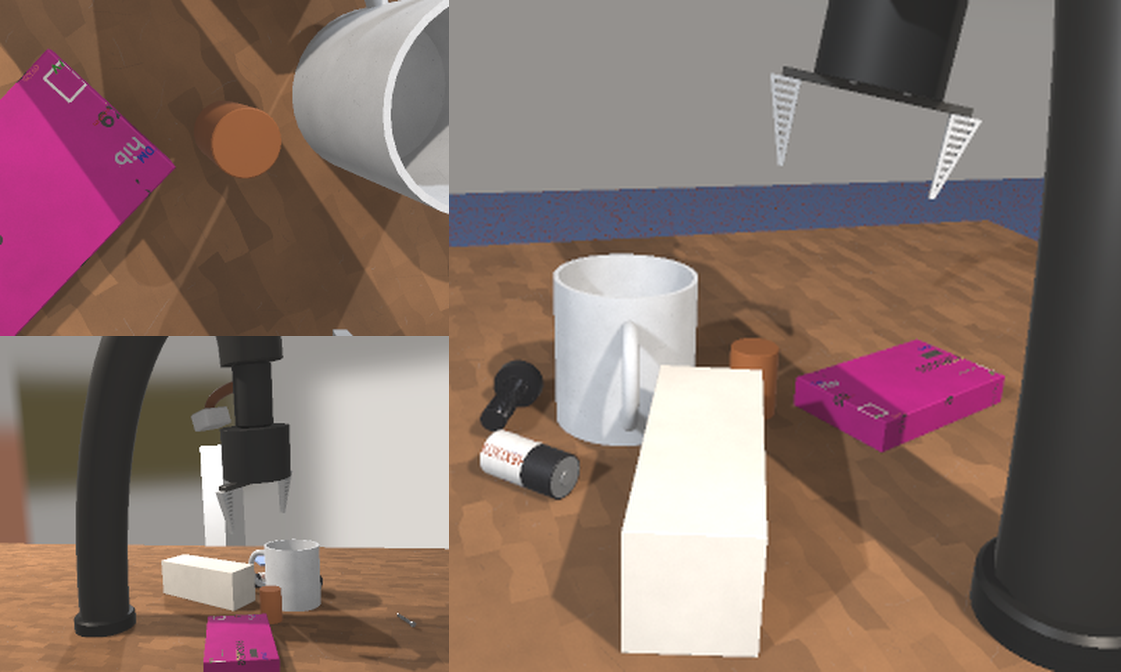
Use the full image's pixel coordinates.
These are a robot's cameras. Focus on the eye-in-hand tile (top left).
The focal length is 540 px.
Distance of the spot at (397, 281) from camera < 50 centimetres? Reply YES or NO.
YES
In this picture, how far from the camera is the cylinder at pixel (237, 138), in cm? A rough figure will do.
24 centimetres
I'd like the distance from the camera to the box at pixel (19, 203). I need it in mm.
251 millimetres
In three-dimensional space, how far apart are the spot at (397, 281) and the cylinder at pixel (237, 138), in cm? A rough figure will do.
15 centimetres
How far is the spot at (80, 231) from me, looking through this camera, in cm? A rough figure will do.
26 centimetres
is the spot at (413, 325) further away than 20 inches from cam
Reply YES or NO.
NO
